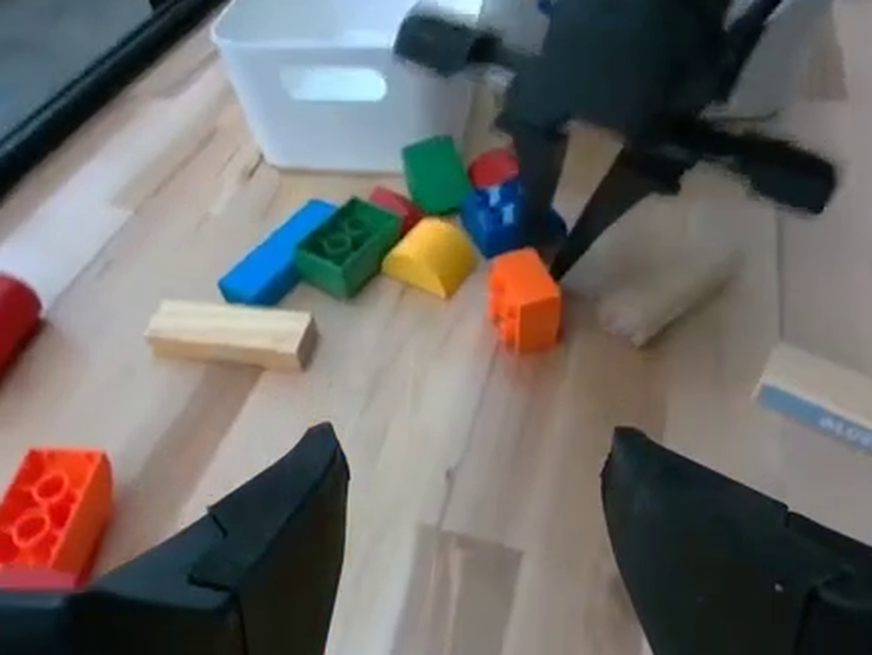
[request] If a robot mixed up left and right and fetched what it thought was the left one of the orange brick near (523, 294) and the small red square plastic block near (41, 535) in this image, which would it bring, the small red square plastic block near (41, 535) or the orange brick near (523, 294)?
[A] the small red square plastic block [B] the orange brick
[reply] [B] the orange brick
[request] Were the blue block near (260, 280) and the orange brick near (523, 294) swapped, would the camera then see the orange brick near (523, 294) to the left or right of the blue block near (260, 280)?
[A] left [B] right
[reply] [A] left
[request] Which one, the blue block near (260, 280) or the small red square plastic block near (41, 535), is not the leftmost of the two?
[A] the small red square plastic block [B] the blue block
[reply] [B] the blue block
